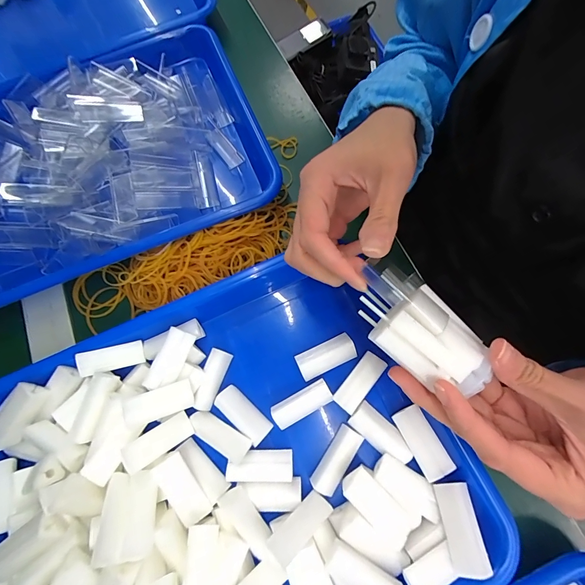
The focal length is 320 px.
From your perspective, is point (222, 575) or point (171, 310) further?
point (171, 310)

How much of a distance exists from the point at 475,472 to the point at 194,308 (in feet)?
0.752

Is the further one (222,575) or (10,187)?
(10,187)

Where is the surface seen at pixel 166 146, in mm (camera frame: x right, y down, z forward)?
(-122, -142, 305)

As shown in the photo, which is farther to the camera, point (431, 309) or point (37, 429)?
point (37, 429)

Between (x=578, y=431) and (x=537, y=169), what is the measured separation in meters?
0.139

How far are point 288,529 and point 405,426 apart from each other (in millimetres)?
101

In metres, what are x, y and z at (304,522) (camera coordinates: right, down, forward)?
(0.007, 0.146, 0.209)

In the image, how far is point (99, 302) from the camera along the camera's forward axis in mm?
291

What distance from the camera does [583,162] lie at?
16.6 centimetres

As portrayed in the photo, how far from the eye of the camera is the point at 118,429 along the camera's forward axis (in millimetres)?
218

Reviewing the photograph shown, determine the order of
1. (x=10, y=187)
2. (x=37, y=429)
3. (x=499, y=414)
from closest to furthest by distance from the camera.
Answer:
1. (x=499, y=414)
2. (x=37, y=429)
3. (x=10, y=187)

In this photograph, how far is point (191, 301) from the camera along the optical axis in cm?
25.4

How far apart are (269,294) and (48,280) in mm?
185

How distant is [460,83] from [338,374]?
23.5cm

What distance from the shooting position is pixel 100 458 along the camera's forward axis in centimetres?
21.1

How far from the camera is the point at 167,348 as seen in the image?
0.766 feet

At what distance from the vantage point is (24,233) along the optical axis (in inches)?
11.53

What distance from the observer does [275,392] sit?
9.92 inches

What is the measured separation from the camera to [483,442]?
0.523ft

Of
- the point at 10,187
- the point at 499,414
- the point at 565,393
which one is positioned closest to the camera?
the point at 565,393

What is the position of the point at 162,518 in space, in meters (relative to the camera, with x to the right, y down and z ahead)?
(-0.084, 0.144, 0.209)
